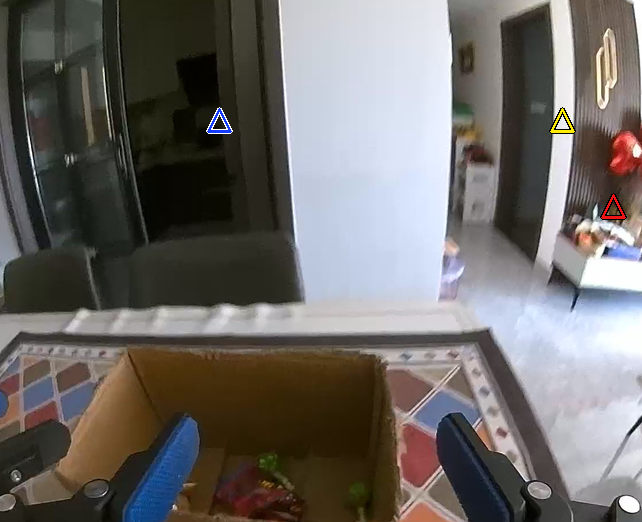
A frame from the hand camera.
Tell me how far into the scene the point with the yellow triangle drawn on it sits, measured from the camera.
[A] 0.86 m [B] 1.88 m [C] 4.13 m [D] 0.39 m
[B]
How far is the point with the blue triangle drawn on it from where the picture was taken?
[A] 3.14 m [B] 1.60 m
[A]
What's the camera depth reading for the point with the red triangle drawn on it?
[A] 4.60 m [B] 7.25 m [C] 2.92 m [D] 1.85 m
[D]
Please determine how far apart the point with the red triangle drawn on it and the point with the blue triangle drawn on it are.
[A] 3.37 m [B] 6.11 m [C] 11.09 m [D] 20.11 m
[A]
